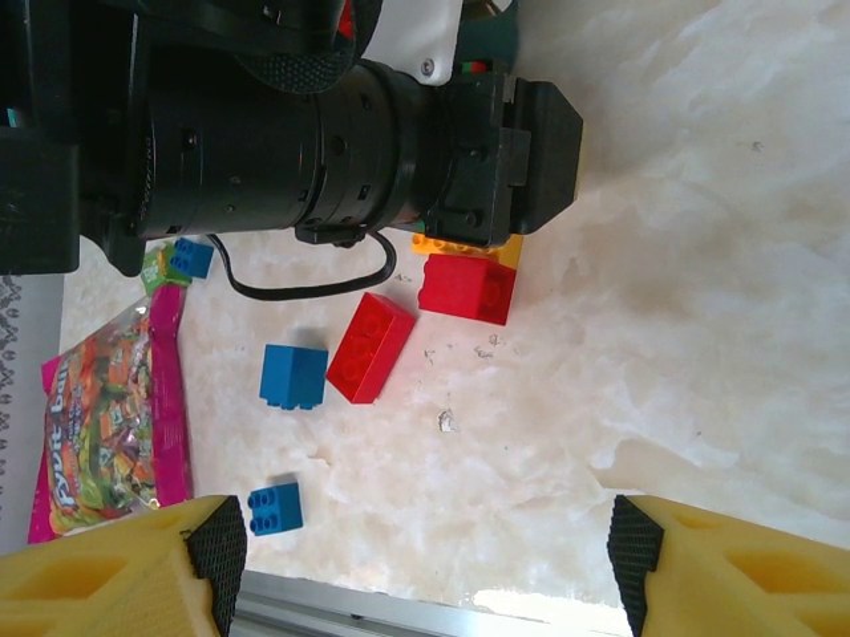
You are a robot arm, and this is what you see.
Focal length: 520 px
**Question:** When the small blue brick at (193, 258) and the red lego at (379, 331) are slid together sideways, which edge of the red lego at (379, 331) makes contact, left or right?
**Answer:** left

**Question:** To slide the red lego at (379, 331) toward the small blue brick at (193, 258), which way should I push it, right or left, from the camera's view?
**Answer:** left

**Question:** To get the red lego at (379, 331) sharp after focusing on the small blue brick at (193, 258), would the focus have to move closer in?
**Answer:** yes

